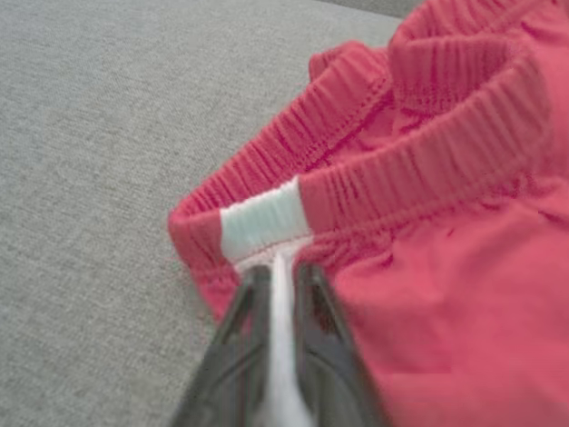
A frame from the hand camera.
depth check: point (262, 92) beyond point (112, 424)? Write 1 for yes and 0 for no. 1
depth check: point (73, 60) beyond point (143, 278)? Write 1 for yes and 0 for no. 1
depth check: point (31, 166) beyond point (534, 19)? Write 1 for yes and 0 for no. 1
Guess how far point (65, 95) is from the lens. Reply in plain English. That's 16.7 centimetres.
How far is point (31, 166) from point (65, 95)? Reply in plain English. I'd say 3.9 centimetres.
